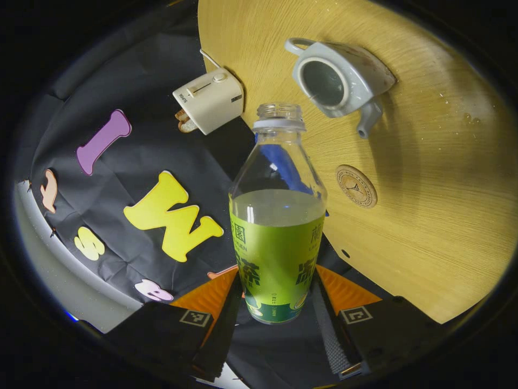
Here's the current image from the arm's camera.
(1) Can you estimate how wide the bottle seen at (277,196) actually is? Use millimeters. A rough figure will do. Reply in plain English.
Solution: It measures about 52 mm.
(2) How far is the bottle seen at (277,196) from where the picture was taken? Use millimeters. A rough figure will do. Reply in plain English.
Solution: Approximately 83 mm.
